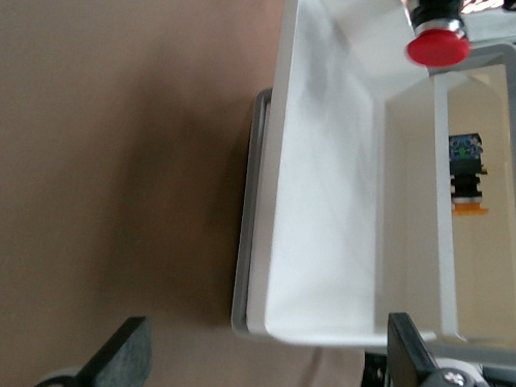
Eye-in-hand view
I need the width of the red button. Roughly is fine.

4 centimetres.

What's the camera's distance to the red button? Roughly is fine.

28 centimetres.

